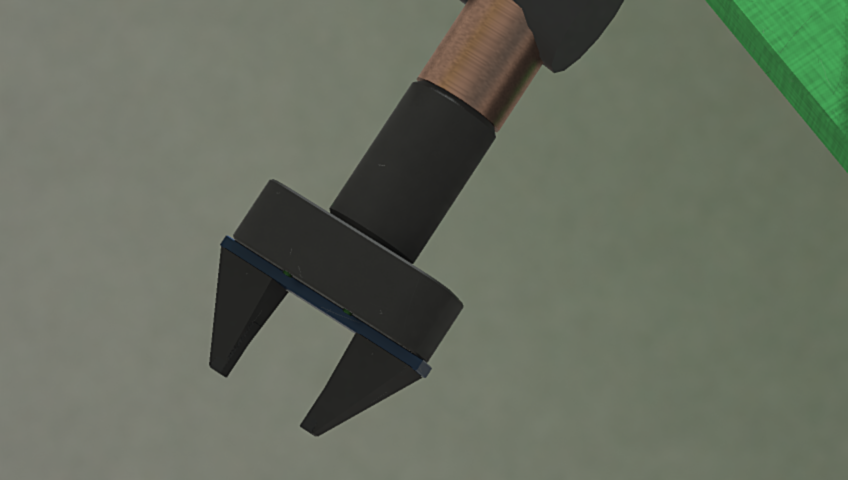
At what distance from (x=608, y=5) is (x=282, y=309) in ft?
3.43

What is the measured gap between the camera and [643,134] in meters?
2.22

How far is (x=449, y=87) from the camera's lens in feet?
3.71

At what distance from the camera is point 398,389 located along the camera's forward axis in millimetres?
1137

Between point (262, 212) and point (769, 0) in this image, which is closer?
point (262, 212)

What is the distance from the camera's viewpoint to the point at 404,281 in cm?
111.0

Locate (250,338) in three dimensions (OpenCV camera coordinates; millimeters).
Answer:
(-80, 46, 1150)

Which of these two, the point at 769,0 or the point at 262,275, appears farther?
the point at 769,0

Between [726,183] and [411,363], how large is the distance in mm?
1126

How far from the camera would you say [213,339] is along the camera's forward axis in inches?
45.02

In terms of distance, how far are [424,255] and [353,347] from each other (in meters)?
1.06

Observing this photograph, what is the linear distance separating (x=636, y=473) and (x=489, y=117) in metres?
1.02

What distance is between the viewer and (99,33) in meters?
2.26

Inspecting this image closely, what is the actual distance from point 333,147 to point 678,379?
1.217ft

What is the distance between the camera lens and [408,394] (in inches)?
84.13

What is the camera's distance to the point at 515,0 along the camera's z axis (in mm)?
1134

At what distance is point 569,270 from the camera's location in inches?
85.71

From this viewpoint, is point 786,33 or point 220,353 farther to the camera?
point 786,33

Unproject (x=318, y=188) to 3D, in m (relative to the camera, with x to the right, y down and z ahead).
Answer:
(-0.094, -0.046, 2.206)

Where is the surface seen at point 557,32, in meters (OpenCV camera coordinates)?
(0.061, -0.094, 1.128)

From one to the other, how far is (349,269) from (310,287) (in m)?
0.03
